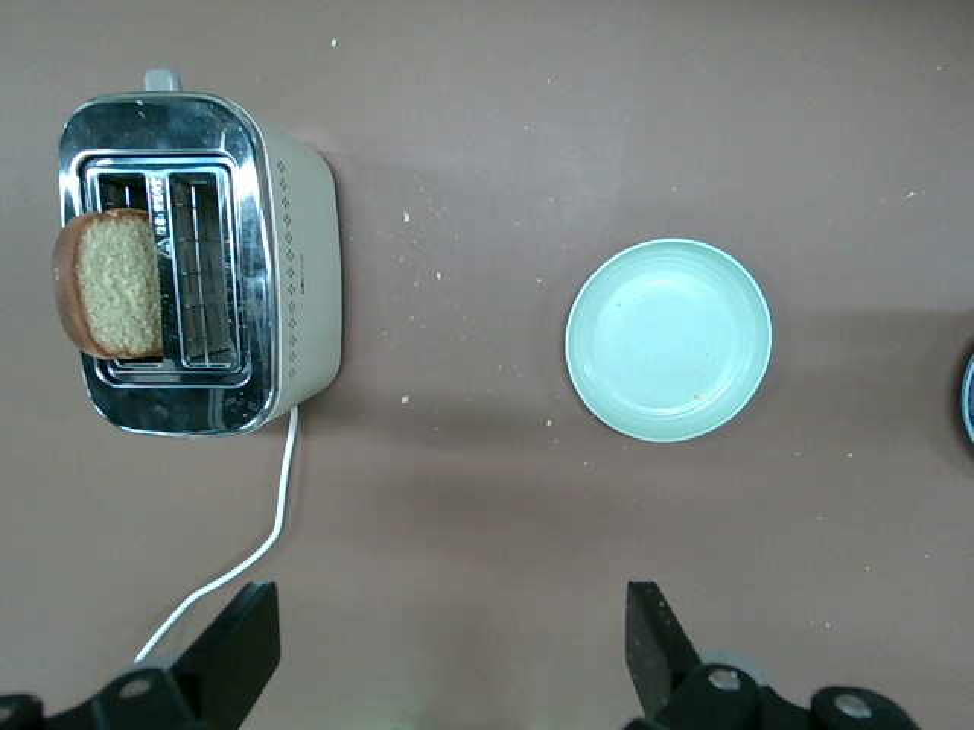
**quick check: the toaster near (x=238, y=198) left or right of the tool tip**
left

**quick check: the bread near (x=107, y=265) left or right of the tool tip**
left

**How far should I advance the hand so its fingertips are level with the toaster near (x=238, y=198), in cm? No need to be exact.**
26

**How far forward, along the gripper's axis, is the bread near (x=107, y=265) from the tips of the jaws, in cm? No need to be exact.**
25

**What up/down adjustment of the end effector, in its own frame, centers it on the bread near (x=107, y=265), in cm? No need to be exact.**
11 up

